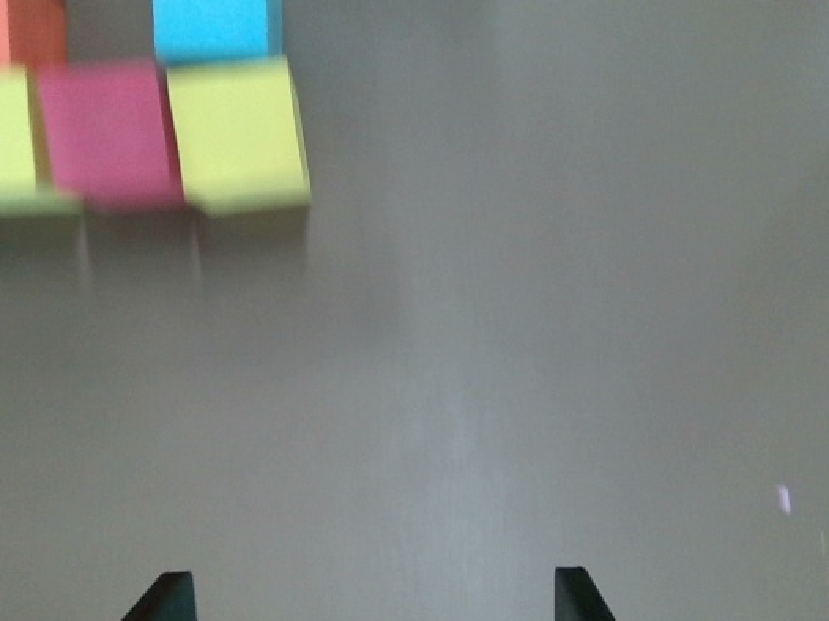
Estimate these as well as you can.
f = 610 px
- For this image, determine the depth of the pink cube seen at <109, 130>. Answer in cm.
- 31.8 cm
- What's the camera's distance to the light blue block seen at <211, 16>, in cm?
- 30.8 cm
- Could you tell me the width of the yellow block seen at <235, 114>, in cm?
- 6.4 cm
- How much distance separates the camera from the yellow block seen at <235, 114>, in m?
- 0.315 m
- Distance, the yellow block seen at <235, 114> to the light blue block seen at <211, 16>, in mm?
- 49 mm
